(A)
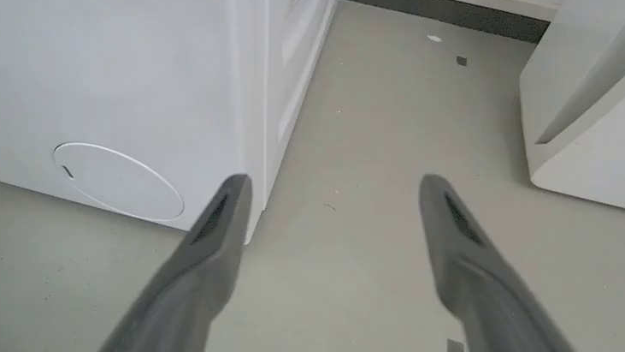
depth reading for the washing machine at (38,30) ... 0.24 m
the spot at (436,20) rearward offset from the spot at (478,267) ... 0.64 m
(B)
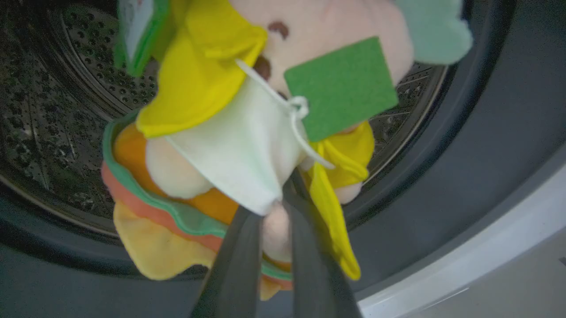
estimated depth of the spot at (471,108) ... 0.14 m
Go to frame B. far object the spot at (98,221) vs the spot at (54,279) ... the spot at (98,221)
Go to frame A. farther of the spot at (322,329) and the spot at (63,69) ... the spot at (322,329)
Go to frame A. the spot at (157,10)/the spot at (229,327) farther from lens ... the spot at (229,327)
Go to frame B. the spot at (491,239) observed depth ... 0.19 m
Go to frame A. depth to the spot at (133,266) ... 0.42 m
